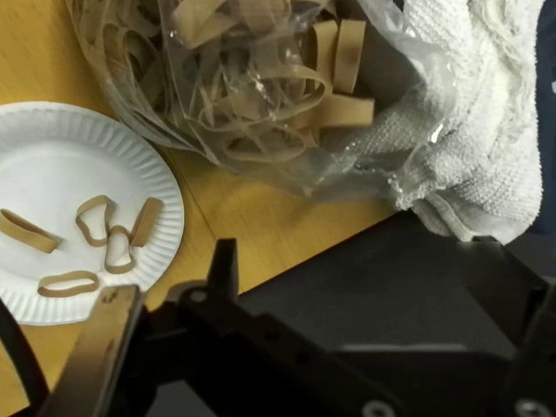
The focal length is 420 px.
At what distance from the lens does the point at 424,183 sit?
0.317m

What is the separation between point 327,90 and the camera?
0.785 ft

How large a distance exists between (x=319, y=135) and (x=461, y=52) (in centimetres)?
10.4

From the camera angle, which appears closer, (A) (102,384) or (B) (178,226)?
(A) (102,384)

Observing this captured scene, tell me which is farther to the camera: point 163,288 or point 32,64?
point 163,288

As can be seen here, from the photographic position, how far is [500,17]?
0.294 meters

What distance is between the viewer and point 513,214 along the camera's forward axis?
0.328 meters

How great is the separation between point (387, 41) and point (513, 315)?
0.556 feet

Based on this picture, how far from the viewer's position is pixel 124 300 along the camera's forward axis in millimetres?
110

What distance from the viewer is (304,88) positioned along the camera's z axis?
9.20 inches

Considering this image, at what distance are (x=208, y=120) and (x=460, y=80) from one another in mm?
160

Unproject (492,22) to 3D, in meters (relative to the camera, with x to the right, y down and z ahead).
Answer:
(0.147, -0.127, 0.292)

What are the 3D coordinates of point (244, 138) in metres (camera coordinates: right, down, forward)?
(-0.020, -0.042, 0.253)

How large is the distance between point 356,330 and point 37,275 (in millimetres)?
342

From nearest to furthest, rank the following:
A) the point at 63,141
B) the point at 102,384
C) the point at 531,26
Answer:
the point at 102,384 < the point at 531,26 < the point at 63,141

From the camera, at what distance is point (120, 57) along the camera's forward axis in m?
0.254

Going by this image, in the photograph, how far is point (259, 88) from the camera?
0.736 feet
